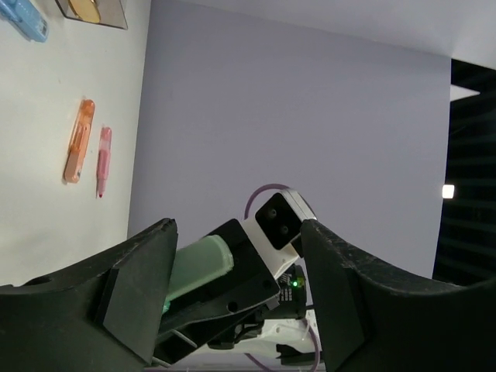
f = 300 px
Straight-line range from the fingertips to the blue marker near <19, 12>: 24.9 cm.
